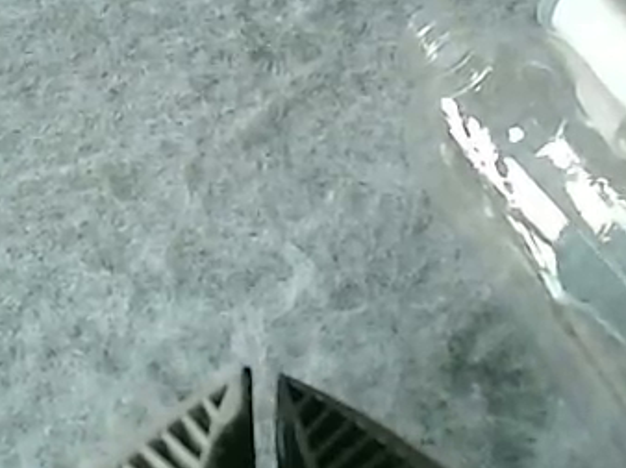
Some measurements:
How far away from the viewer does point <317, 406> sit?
~4.9 in
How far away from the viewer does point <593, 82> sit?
~7.2 in
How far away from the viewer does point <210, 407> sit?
~4.8 in
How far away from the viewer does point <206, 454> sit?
~4.2 in
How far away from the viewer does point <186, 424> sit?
~4.5 in
